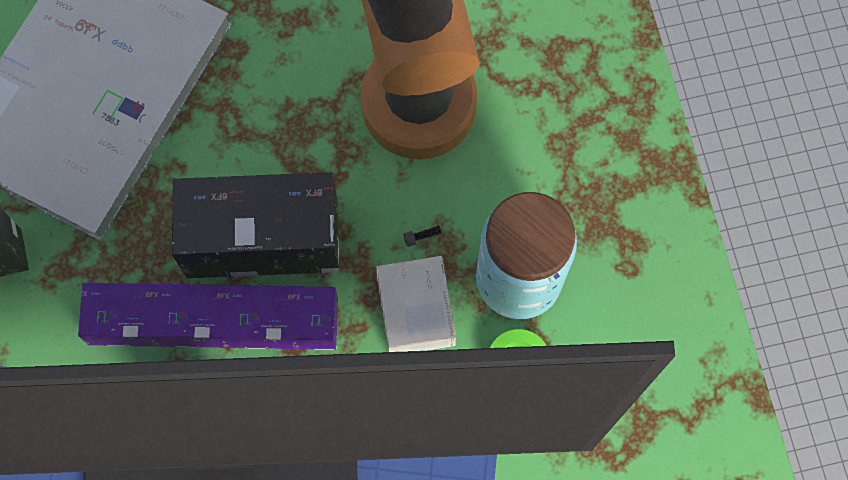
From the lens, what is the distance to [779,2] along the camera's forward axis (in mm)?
2293

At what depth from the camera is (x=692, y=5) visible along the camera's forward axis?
2291mm

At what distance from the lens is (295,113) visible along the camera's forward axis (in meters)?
1.225

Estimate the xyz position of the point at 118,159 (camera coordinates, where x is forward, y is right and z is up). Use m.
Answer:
(1.188, -0.259, 0.068)

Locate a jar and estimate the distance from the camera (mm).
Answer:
(525,255), 1049 mm

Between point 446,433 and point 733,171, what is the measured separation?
139.6 centimetres

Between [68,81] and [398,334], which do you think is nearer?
[398,334]

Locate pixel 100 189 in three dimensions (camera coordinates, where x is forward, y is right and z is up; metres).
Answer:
(1.180, -0.272, 0.042)

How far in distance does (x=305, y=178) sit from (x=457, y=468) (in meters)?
0.265

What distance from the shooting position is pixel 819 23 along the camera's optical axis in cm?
228.3

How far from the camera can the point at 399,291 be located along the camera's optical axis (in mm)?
1145

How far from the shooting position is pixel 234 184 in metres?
1.128

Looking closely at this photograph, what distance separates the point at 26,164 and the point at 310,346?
0.944 feet

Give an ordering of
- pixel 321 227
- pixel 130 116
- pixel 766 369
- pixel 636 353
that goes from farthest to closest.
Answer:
pixel 766 369 → pixel 130 116 → pixel 321 227 → pixel 636 353

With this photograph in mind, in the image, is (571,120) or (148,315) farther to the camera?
(571,120)

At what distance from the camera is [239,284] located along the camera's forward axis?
1182 millimetres

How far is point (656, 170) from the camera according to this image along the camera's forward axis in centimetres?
121.1

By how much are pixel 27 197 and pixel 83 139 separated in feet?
0.222

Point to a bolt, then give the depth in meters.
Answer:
[420, 235], 1.185 meters
